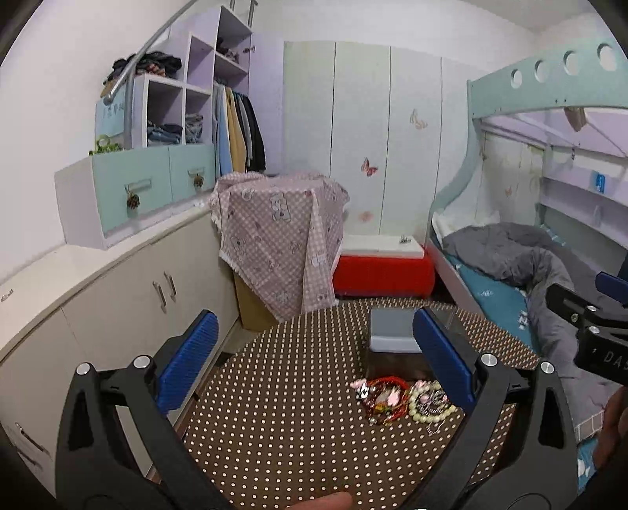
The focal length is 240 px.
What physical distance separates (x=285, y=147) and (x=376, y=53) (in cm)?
97.6

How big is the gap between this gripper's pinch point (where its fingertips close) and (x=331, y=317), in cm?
31.4

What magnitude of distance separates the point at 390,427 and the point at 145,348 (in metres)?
0.722

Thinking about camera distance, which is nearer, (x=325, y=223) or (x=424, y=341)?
(x=424, y=341)

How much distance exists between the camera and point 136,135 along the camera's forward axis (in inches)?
24.32

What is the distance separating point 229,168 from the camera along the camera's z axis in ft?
3.787

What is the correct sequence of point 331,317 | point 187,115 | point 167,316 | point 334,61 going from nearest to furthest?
1. point 331,317
2. point 167,316
3. point 187,115
4. point 334,61

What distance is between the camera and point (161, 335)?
66.0cm

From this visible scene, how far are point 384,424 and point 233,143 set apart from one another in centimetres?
129.9

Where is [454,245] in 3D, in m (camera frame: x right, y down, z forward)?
(0.848, 0.017, 1.309)

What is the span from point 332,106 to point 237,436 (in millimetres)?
1727

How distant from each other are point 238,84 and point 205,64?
47.4cm

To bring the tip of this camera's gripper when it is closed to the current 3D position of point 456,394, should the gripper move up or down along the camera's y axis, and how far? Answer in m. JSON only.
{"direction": "down", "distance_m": 0.018}

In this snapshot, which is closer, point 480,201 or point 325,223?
point 325,223

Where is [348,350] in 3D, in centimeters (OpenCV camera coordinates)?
(5.2, 16.9, 35.2)

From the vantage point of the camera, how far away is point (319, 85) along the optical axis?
142.0 cm

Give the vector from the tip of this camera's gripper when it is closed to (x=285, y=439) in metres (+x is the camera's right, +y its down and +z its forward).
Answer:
(-0.034, 0.191, 0.077)

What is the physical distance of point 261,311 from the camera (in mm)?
1240

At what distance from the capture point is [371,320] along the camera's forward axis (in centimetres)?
32.1

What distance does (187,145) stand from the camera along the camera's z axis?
2.892 feet

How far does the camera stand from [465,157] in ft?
4.767

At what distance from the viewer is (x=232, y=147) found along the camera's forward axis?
1.159 m

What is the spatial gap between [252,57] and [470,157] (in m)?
1.721

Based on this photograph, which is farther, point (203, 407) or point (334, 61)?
point (334, 61)

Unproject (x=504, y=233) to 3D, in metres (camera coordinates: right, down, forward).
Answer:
(1.236, -0.061, 1.235)

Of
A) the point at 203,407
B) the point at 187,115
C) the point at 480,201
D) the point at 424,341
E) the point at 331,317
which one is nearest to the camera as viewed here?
the point at 424,341

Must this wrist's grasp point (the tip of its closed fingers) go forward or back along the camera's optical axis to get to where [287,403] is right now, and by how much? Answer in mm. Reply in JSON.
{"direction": "forward", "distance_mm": 128}
